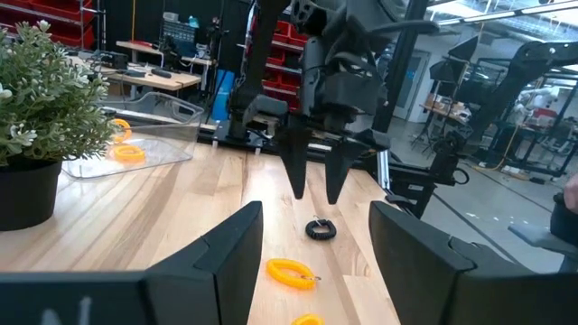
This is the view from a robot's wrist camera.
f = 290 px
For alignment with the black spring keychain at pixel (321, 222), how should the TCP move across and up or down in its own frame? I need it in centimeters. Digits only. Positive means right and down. (4, 20)
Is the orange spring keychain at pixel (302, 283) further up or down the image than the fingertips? down
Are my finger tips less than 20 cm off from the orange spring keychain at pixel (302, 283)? nope
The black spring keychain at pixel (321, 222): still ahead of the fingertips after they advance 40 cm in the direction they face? nope
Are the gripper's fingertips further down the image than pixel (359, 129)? yep
